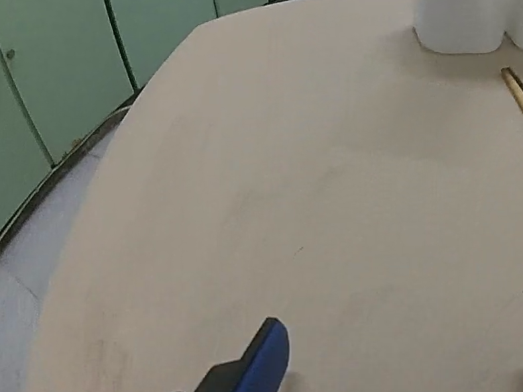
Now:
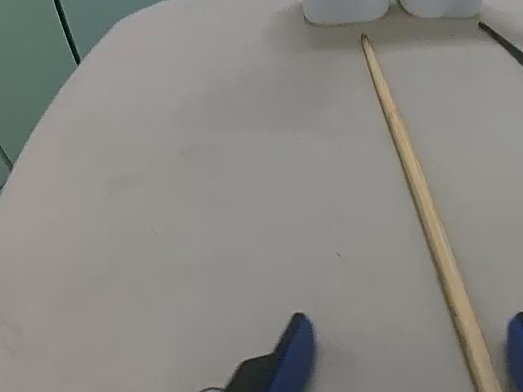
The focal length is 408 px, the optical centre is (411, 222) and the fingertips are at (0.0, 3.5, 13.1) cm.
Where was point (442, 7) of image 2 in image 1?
out of view
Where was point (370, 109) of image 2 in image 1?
[522, 145]
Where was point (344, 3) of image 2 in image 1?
[464, 33]
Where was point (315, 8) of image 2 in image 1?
[433, 36]
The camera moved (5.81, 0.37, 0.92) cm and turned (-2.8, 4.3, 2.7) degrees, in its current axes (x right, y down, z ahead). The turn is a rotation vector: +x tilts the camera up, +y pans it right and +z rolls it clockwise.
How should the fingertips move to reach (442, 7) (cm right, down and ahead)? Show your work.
In image 1: out of view, so can't triangulate
Depth: about 27.6 cm
Right of the camera: about 2.3 cm
Down from the camera: about -16.2 cm
Offset = (right, down, depth) - fingertips = (2.3, -16.2, 27.6) - (0.0, 3.5, 13.1) = (2.3, -19.7, 14.5) cm
Between the fingers? no
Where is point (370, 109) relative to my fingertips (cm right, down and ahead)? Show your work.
In image 1: (522, 145)
Lens distortion: small
With the camera's turn undone = (522, 145) rotated by (2.8, -4.3, -2.7) degrees = (487, 121)
Shift in x = 487 - 370 = 117 px
Pixels from centre = 487 - 411 = 76 px
Depth = (focal length * move right - pixels from centre * move ahead) / shift = (408 * 5.81 - 76 * 0.92) / 117 = (2370.48 - 69.92) / 117 = 2300.56 / 117 = 19.7 cm
Right of the camera = (x - centre x) * depth / focal length = (370 - 411) * 19.7 / 408 = -2.0 cm
Down from the camera = (y - centre y) * depth / focal length = (109 - 222) * 19.7 / 408 = -5.5 cm
Offset = (right, down, depth) - fingertips = (-2.0, -5.5, 19.7) - (0.0, 3.5, 13.1) = (-2.0, -9.0, 6.6) cm
Between the fingers? no
